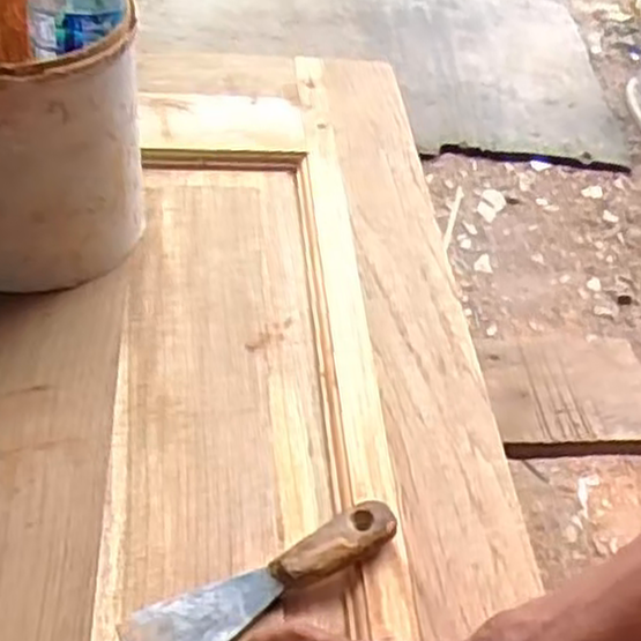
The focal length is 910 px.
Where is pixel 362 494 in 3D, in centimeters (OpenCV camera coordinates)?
(2.5, 10.7, 56.2)

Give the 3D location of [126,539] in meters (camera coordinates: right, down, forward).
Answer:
(-0.114, 0.129, 0.533)

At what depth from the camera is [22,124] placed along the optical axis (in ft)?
1.87

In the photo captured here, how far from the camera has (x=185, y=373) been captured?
0.63m

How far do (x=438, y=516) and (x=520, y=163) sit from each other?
1862 millimetres

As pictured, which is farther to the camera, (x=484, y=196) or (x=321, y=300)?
(x=484, y=196)

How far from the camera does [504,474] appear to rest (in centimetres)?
58.6

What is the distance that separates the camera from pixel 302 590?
519 mm

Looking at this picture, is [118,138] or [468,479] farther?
[118,138]

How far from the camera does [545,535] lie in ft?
4.99

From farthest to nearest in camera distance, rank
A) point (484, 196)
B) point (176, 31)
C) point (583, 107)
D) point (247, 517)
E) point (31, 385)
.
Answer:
point (176, 31), point (583, 107), point (484, 196), point (31, 385), point (247, 517)

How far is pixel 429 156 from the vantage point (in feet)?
7.45

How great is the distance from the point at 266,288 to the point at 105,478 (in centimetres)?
20.8

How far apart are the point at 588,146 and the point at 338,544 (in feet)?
6.76

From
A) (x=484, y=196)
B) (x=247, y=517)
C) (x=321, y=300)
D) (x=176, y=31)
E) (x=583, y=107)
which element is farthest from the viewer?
(x=176, y=31)

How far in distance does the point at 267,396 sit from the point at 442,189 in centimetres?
166.5

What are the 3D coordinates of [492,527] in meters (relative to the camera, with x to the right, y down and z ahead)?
(0.105, 0.126, 0.558)

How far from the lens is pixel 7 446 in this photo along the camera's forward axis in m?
0.57

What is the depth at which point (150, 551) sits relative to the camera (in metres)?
0.53

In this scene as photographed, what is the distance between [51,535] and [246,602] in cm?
12.5

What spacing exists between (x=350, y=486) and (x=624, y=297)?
1.56 metres

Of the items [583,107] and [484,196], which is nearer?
[484,196]

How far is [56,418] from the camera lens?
1.941ft
